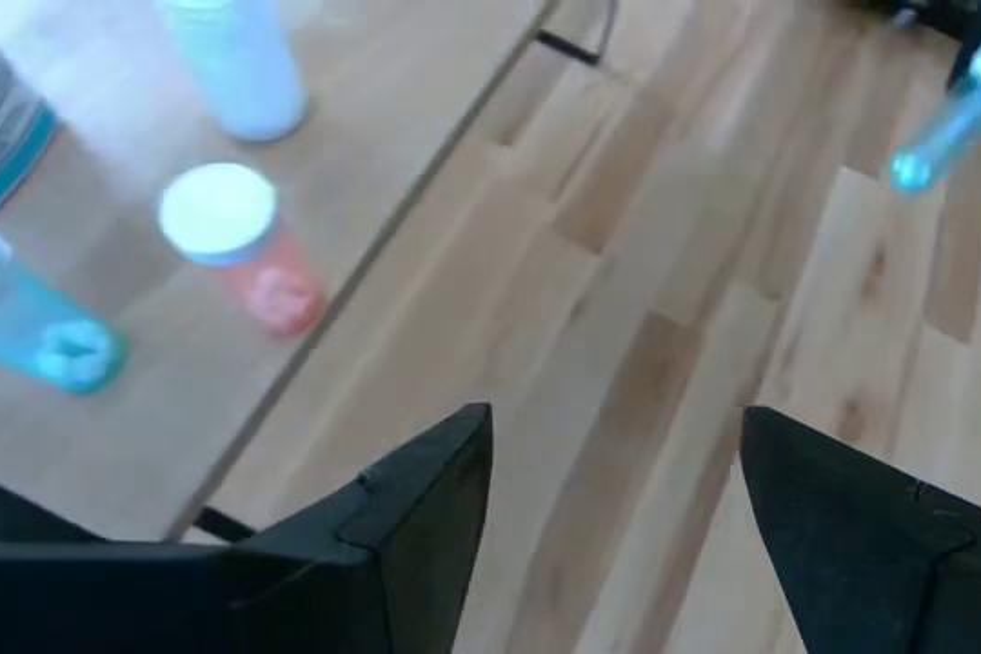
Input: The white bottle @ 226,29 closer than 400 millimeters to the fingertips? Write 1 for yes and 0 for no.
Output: 1
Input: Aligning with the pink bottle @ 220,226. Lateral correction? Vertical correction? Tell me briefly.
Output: Adjust 98 millimeters to the left and 31 millimeters up.
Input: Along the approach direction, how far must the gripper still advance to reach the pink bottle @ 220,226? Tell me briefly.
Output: Close to 48 millimeters.
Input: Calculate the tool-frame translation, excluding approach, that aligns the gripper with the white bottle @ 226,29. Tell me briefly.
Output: Move 118 millimeters to the left and 82 millimeters up.
